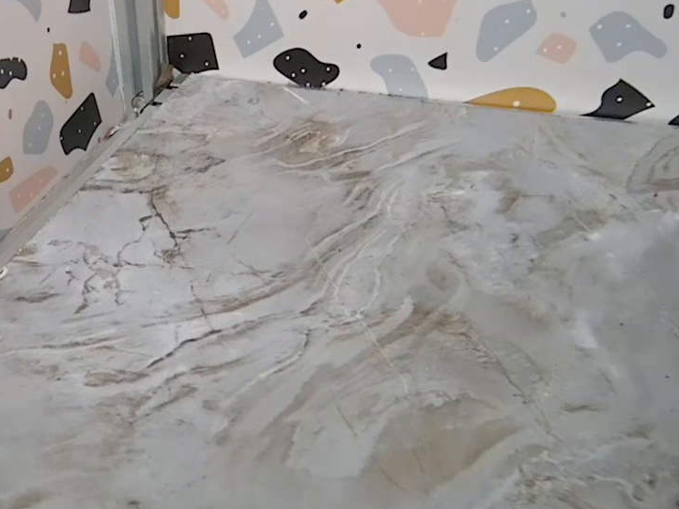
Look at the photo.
Q1. For this image, is the surface at column 656, row 174 less than 20 cm away from the camera? Format: JSON
A1. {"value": false}

Q2. Does the surface at column 514, row 4 sit beyond the 30 cm mark from the camera? Format: JSON
A2. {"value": true}

Q3. depth of the surface at column 332, row 79
In cm, please. Format: JSON
A3. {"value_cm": 52.0}

Q4. Estimate the distance between the camera and the surface at column 319, row 173. In cm, please. Format: JSON
A4. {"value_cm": 39.5}

Q5. What depth would a depth sensor at the camera report for the surface at column 375, row 84? In cm, please. Format: JSON
A5. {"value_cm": 51.7}

Q6. Distance of the surface at column 443, row 199 from the lens? In cm, please. Format: JSON
A6. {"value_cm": 38.1}

Q7. Estimate how far from the lens the surface at column 577, row 43 is. In cm, please. Format: JSON
A7. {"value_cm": 48.0}

